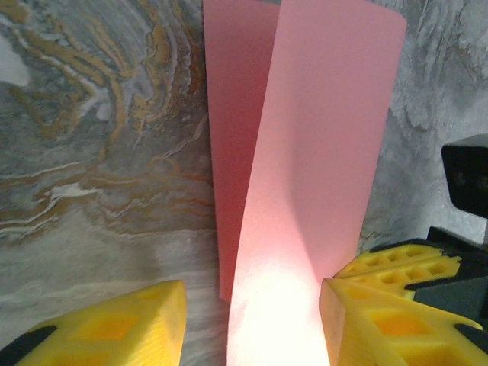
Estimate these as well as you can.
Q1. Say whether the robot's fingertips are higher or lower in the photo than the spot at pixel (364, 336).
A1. Higher.

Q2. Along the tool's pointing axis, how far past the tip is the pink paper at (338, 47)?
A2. 5.4 cm.

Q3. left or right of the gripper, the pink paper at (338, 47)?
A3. Right.

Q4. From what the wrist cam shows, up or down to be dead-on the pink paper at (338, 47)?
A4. Up.

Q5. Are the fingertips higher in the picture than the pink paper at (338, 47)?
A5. No.

